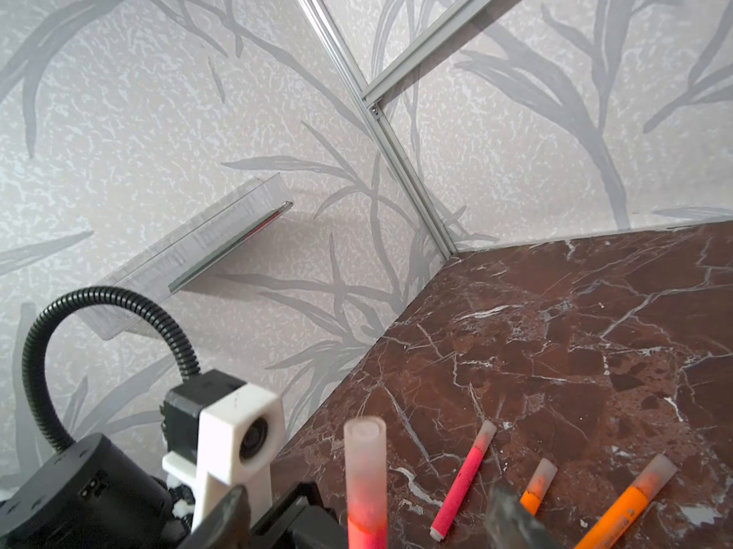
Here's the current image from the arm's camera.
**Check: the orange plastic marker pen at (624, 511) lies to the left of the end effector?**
No

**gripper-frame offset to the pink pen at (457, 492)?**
Move 103mm to the right, 250mm down and 185mm forward.

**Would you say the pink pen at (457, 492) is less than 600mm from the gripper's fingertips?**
Yes

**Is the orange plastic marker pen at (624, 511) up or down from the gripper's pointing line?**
The gripper should go down.

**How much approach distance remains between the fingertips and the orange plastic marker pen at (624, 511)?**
113mm from the fingertips.

